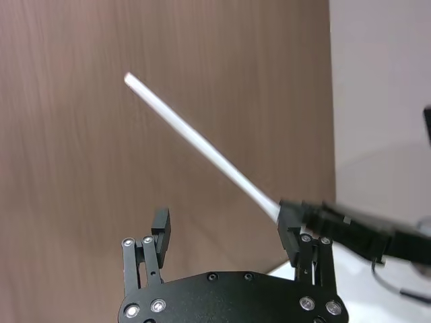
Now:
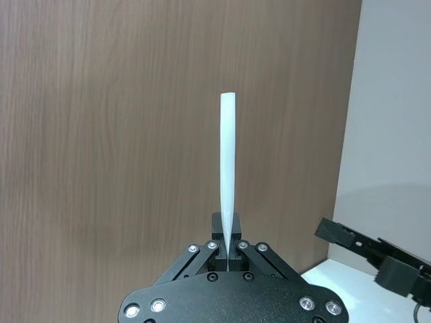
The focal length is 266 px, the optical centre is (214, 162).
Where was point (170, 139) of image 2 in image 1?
[142, 141]
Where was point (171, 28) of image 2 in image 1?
[123, 42]
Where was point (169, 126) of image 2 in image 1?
[139, 129]
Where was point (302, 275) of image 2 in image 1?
hidden
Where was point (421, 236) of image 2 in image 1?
[422, 191]
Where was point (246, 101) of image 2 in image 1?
[214, 92]
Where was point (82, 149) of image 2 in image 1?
[62, 163]
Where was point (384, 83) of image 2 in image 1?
[363, 45]
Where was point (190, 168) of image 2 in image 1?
[168, 163]
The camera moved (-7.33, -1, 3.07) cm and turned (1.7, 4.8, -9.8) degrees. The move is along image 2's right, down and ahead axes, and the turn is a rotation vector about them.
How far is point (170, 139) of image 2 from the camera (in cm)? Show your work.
In image 1: (142, 141)
Lens distortion: small
Corrected for the turn = (142, 141) rotated by (-1.7, -4.8, 9.8) degrees = (122, 134)
Disparity in x = 122 - 170 = -48 px
Pixels from centre = 122 - 214 = -92 px
Depth = (focal length * move right - pixels from centre * move ahead) / disparity = (266 * (-7.33) - (-92) * 3.07) / (-48) = (-1949.78 - (-282.44)) / (-48) = -1667.34 / (-48) = 34.7 cm
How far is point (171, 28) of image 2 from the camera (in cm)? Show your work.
In image 1: (123, 42)
Lens distortion: small
Corrected for the turn = (123, 42) rotated by (-1.7, -4.8, 9.8) degrees = (121, 32)
Disparity in x = 121 - 171 = -50 px
Pixels from centre = 121 - 214 = -93 px
Depth = (focal length * move right - pixels from centre * move ahead) / disparity = (266 * (-7.33) - (-93) * 3.07) / (-50) = (-1949.78 - (-285.51)) / (-50) = -1664.27 / (-50) = 33.3 cm
